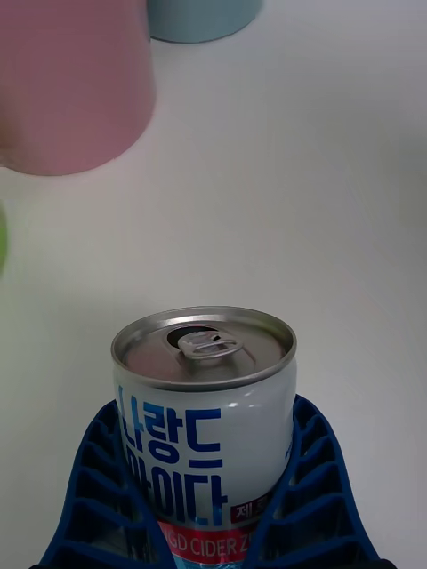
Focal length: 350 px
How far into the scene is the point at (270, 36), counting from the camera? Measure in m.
Approx. 0.310 m.

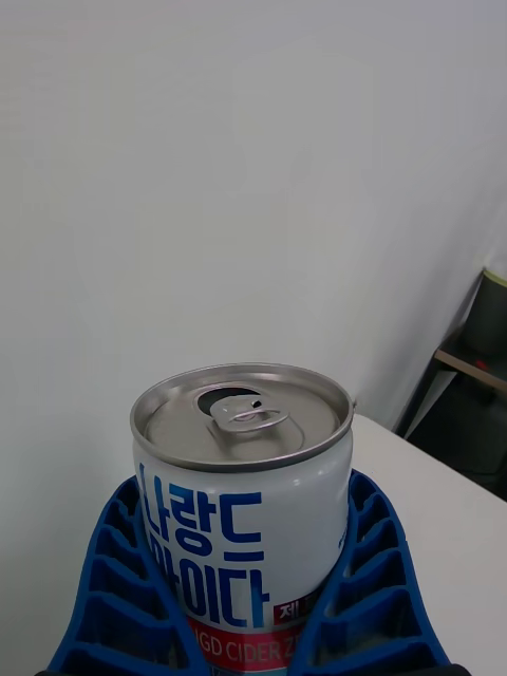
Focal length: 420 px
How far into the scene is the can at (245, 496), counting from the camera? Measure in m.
Approx. 0.080 m.

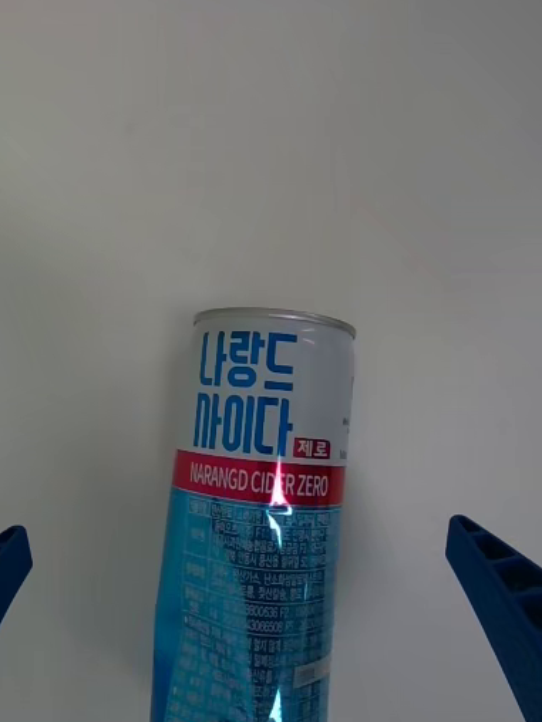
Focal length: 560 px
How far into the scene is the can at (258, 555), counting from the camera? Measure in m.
Approx. 0.147 m.

